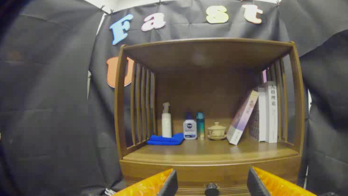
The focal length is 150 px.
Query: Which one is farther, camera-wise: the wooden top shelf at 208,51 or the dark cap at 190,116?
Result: dark cap
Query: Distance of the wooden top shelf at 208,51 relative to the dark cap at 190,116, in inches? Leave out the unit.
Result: 13.6
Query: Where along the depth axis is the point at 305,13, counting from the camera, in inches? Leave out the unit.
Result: 24.4
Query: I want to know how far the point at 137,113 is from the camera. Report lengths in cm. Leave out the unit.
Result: 57.2
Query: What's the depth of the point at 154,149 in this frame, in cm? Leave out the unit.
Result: 51.6
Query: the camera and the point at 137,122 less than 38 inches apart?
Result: Yes.
